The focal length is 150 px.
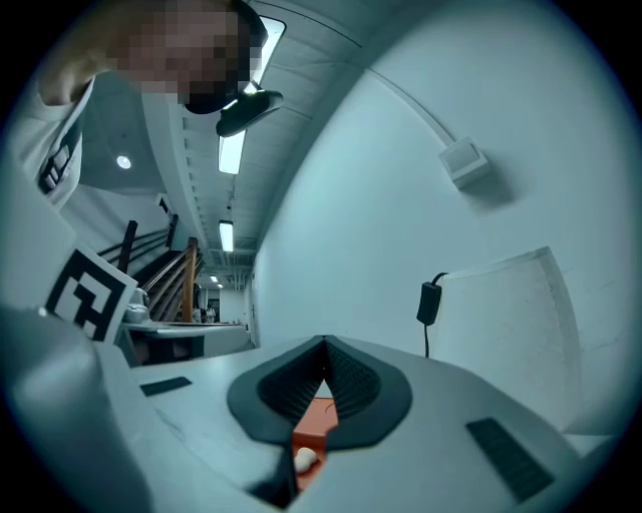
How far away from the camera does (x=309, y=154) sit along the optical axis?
1.01 meters

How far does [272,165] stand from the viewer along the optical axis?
1.57 meters

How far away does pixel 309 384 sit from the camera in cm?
8.1

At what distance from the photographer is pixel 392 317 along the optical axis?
38.7cm

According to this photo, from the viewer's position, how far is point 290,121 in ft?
3.66

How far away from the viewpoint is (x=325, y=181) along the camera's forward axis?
0.77m

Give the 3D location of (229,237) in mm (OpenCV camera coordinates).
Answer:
(-1588, -349, 2334)

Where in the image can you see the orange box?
[319,415]

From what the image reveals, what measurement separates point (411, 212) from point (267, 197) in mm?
2156

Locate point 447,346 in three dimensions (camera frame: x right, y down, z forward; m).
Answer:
(0.144, 0.101, 0.129)

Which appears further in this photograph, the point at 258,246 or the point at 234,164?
the point at 258,246

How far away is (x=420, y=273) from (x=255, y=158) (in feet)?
6.19

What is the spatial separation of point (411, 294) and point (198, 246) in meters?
3.66

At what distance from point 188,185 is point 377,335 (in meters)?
2.43

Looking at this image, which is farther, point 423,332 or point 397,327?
point 397,327

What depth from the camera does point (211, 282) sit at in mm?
3385

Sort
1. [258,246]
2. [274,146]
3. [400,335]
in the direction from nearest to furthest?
[400,335]
[274,146]
[258,246]

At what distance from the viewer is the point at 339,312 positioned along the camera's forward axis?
60.1 centimetres
